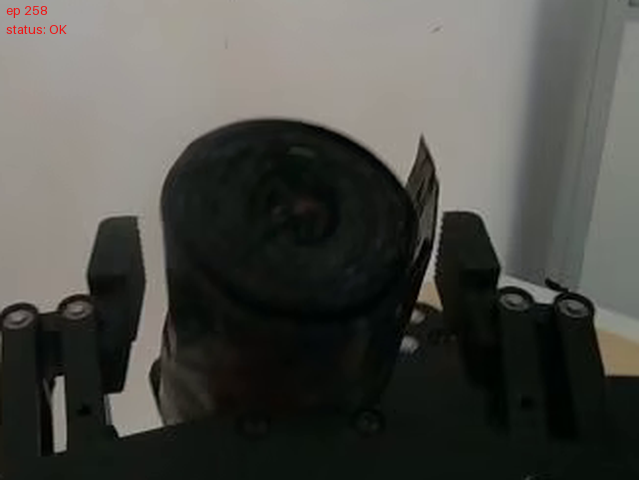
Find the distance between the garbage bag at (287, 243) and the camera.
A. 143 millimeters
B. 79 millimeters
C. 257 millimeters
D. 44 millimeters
A
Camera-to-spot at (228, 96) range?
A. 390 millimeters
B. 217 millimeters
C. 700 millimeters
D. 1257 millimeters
A
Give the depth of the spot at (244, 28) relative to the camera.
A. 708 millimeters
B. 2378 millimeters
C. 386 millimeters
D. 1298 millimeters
C
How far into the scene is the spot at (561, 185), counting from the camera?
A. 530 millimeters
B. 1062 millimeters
B
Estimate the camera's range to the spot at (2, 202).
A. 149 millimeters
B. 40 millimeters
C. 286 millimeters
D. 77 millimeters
C
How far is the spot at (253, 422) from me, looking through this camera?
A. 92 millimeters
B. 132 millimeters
B
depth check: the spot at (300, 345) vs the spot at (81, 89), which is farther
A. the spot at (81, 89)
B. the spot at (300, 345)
A
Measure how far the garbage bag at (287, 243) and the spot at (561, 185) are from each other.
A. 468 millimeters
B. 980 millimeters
B
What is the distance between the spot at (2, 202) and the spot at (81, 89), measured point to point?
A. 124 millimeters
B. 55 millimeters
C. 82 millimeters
B
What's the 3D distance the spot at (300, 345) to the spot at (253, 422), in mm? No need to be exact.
17 millimeters
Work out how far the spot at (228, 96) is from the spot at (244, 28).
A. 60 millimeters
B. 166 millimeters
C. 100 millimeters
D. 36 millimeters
D
